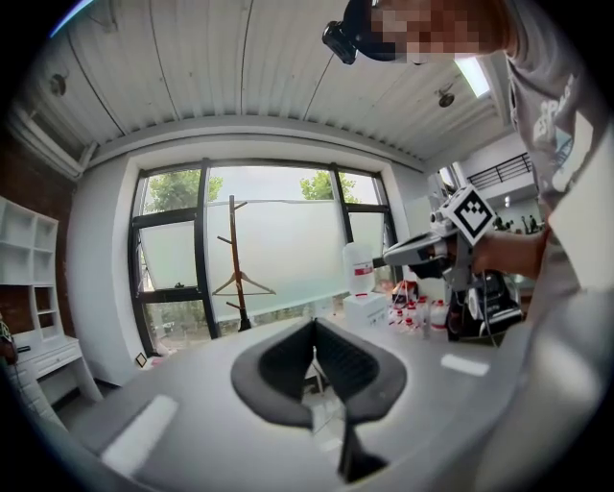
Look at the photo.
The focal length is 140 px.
Looking at pixel 405,323 and pixel 412,299, what sits nearer the lens is pixel 405,323.
The camera sees pixel 276,122 at a depth of 1.31 metres.
Pixel 287,211 appears at a camera distance of 1.70 metres.
From the camera's viewpoint, the farther of pixel 334,247 and pixel 248,304 is pixel 334,247.
Pixel 339,119 appears at a camera distance of 1.49 metres.
